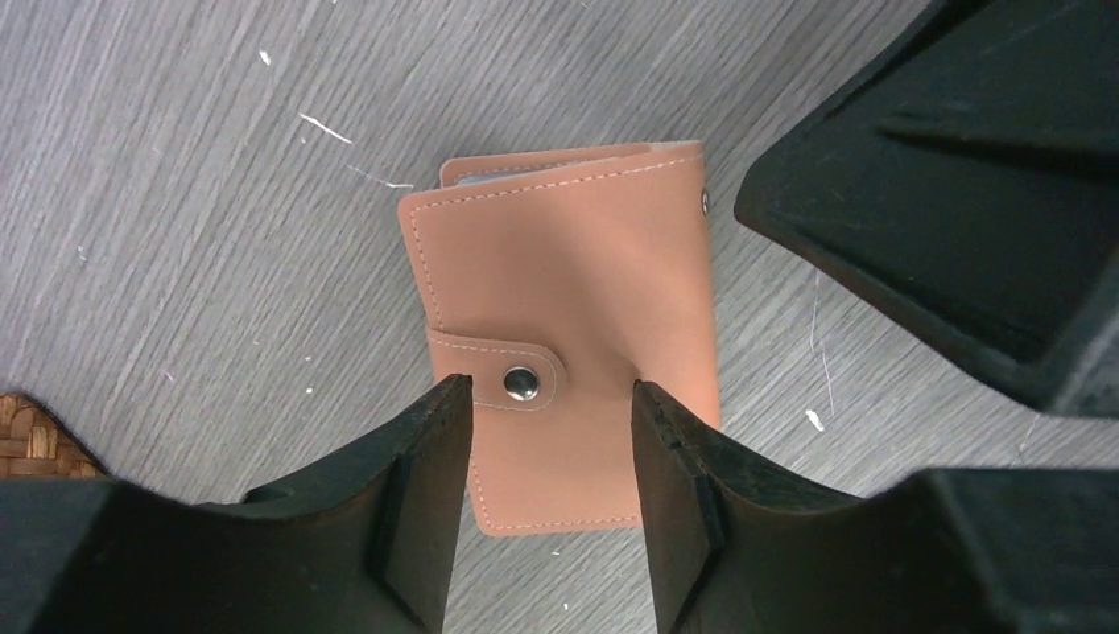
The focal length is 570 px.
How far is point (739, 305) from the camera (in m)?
0.167
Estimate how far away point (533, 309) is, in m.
0.150
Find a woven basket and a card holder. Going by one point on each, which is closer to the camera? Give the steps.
Woven basket: pixel (40, 452), depth ≈ 19.5 cm
Card holder: pixel (557, 237), depth ≈ 14.2 cm
Depths: 14.2 < 19.5
Answer: card holder
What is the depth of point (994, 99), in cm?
7.2
